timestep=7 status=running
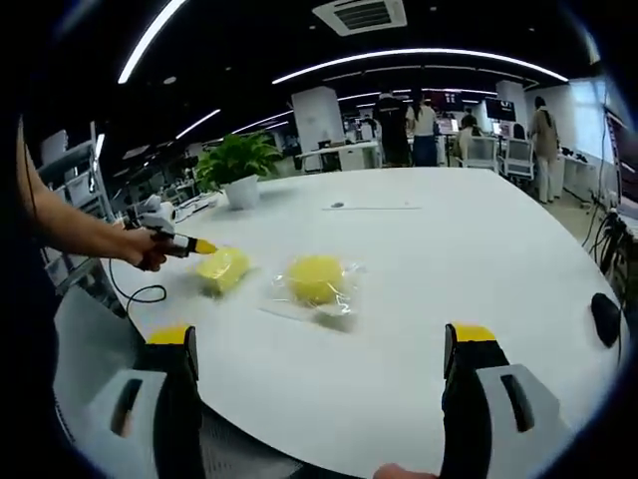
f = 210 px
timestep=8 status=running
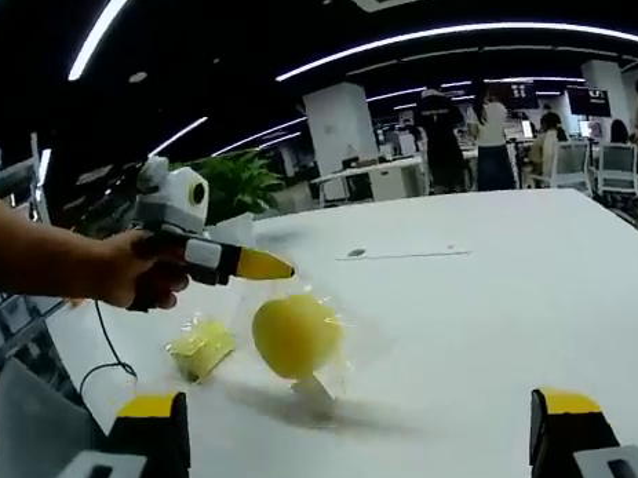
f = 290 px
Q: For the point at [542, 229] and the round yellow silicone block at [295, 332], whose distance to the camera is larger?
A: The point at [542, 229]
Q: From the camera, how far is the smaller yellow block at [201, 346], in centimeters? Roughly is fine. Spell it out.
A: Thirty-six centimetres
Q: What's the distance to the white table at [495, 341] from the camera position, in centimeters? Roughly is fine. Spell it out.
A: Twenty-seven centimetres
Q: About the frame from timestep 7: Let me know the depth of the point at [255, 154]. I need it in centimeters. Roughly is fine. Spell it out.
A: Seventy-nine centimetres
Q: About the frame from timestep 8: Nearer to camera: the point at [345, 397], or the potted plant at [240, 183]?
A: The point at [345, 397]
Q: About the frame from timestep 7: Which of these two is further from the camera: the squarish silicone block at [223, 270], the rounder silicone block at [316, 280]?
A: The squarish silicone block
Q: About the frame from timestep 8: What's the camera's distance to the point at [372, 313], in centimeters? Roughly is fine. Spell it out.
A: Forty-one centimetres
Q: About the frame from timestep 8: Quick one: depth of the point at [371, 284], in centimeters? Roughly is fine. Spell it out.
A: Fifty centimetres
